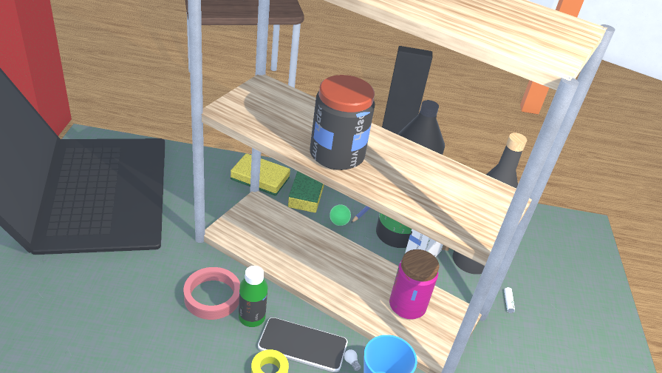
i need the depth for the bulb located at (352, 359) 1.024 m
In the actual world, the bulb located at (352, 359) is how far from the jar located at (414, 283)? 0.158 m
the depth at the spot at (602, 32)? 0.762 m
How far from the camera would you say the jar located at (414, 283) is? 1.038 m
